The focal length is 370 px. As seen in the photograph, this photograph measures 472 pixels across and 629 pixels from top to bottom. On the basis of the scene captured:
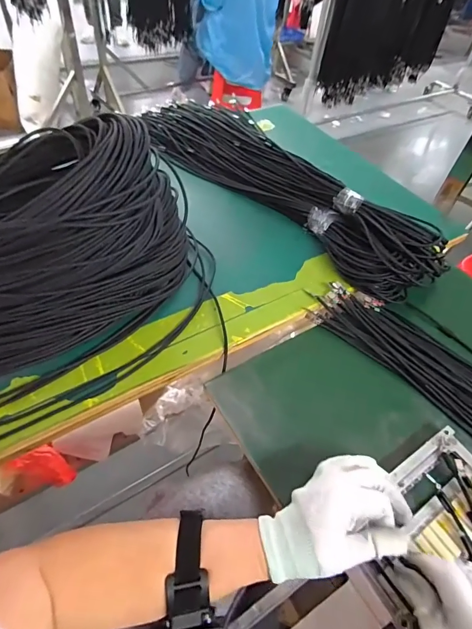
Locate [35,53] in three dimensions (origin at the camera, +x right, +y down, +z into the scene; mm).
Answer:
(-1017, -1327, 1873)

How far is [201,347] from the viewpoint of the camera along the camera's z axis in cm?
49.3

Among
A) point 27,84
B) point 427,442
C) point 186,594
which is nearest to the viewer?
point 186,594

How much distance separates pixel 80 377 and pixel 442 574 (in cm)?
40.6

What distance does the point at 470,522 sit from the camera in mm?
385

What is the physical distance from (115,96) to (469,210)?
2003mm

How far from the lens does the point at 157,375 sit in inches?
18.21

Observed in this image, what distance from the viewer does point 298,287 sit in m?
0.567

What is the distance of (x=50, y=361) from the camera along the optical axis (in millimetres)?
455

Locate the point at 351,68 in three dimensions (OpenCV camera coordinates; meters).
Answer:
(0.655, -1.397, 2.093)

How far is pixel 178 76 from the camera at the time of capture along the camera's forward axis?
2315 millimetres

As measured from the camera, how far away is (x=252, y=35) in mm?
2042

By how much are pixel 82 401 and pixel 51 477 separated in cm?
35.5

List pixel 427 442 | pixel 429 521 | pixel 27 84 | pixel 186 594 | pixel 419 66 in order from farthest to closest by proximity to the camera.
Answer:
pixel 419 66, pixel 27 84, pixel 427 442, pixel 429 521, pixel 186 594

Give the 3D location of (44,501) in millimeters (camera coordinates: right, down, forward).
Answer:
(-598, 586, 1153)

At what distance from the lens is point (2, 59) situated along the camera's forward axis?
2.119 metres

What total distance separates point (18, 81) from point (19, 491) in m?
2.170

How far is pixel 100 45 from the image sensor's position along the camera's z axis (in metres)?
2.004

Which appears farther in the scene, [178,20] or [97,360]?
[178,20]

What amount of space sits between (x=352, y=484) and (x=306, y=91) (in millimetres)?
2295

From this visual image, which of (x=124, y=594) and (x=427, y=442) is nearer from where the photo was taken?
(x=124, y=594)

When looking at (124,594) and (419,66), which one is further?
(419,66)

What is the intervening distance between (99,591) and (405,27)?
106.79 inches
